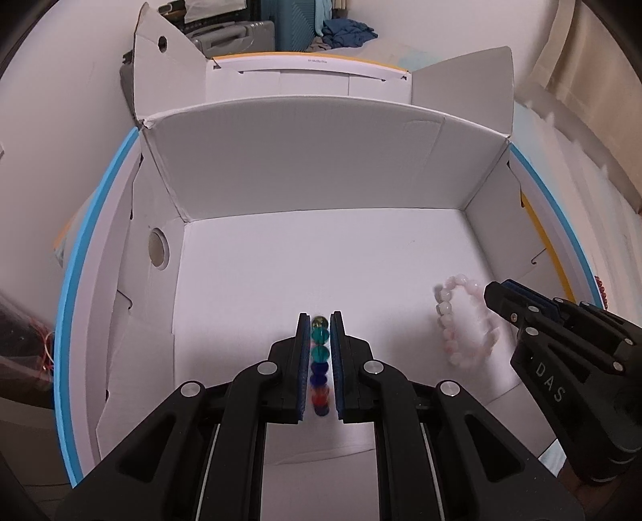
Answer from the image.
1. Between pixel 148,313 and pixel 420,317, how far is it, in millimetres? Digits only.
221
2. how far away is pixel 255,57 from pixel 503,305
Report lengths in millimetres. Digits only.
439
3. Distance of pixel 153,367 from the lens, in millimetres? Digits only.
133
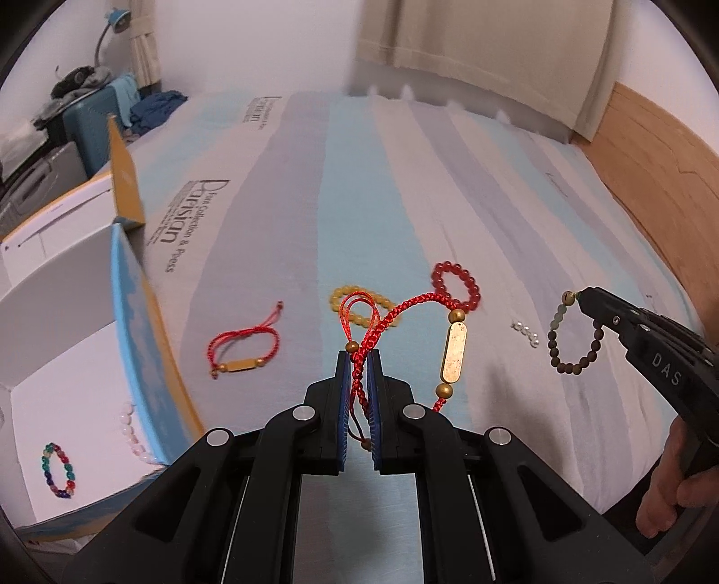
4. Between pixel 402,478 and pixel 506,330, how far is it, in millimetres? Digits only.
218
5. how far away is pixel 286,405 from pixel 133,228
Report lengths in millimetres. Digits only.
402
6. Distance of pixel 320,408 from the lens, in millimetres? Digits only.
82
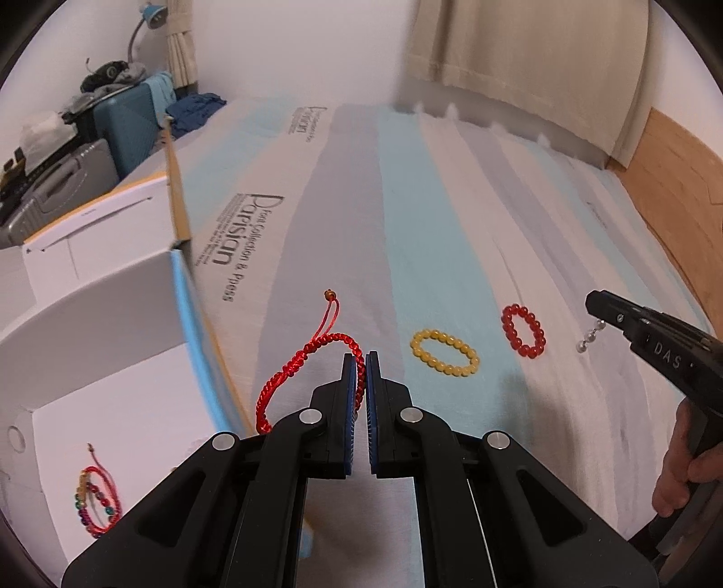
7. Between pixel 249,106 and pixel 471,144, how far is it, in millimetres? Digits only.
815
8. how far away is pixel 246,287 from pixel 554,305
Report lengths in millimetres. Digits only.
453
9. Distance of pixel 239,377 from the lens, in millimetres? Digits only.
248
